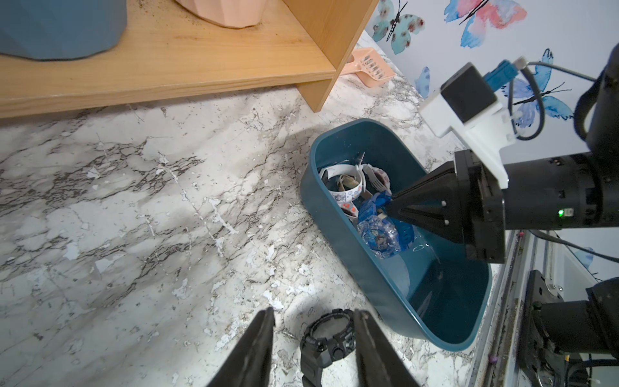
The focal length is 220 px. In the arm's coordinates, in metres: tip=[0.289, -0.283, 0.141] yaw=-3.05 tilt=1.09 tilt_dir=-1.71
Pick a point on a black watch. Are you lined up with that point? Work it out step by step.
Black watch: at (327, 342)
Spot straight below the gripper: (256, 333)
Gap right in the image ≈ 0.049 m
Gap up in the image ≈ -0.005 m
Image right, in the arm's axes = (cos(yaw), sin(yaw)) = (cos(-3.05), sin(-3.05)) = (-0.996, -0.091)
Image up, in the arm's axes = (-sin(yaw), cos(yaw)) = (0.091, -0.996)
Move = gap right * image right + gap up * image up = 0.049 * (-0.996, -0.091) + (-0.005) * (0.091, -0.996) = (-0.049, 0.001) m
Target = tip + move = (0.289, -0.283) + (-0.049, 0.001) = (0.240, -0.282) m
Distance to move = sqrt((-0.049)^2 + 0.001^2) = 0.049 m
Lined up (within 0.02 m)? 0.049 >= 0.02, so no
